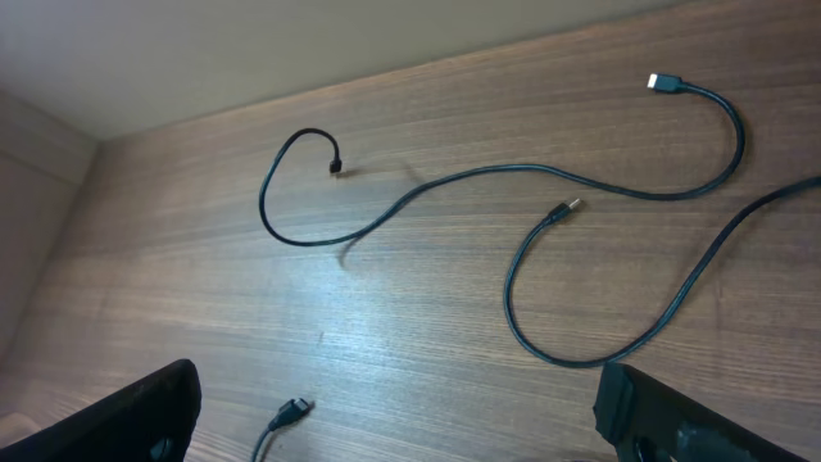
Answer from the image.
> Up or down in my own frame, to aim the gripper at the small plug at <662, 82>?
up
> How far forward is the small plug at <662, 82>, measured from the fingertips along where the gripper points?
358mm
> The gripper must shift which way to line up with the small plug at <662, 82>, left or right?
right
